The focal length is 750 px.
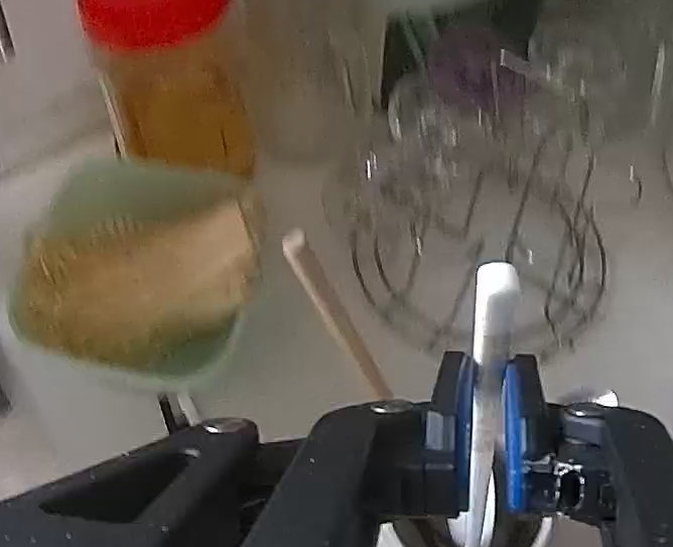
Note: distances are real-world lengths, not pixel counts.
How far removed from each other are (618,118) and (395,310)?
0.20m

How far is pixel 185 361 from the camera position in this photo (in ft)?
1.34

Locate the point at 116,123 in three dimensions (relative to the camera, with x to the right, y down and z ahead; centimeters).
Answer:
(-14.3, -9.2, 46.4)

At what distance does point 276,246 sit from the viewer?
505 mm

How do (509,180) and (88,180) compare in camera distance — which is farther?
(509,180)

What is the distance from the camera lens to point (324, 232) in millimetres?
512

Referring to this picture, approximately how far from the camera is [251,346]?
1.527ft

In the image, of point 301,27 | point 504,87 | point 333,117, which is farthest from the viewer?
point 333,117

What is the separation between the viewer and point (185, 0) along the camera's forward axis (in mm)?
394

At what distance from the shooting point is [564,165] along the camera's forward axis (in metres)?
0.46

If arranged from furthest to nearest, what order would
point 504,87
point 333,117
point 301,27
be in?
point 333,117
point 301,27
point 504,87

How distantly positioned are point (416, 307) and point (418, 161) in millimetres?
106

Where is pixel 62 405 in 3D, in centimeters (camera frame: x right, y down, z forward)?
(-17.0, 8.2, 43.9)

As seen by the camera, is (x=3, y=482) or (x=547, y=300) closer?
(x=3, y=482)

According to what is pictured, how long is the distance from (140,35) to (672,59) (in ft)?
1.11

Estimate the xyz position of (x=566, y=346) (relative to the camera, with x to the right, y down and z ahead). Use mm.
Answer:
(144, 47, 464)

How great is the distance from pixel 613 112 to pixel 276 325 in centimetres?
25.7

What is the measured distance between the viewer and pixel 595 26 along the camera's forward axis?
443 mm

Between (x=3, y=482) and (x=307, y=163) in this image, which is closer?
(x=3, y=482)

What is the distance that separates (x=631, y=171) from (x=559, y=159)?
123 millimetres

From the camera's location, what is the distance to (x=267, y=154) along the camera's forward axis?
0.54m

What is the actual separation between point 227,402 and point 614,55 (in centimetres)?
31.5

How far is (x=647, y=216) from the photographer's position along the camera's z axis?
0.53 meters
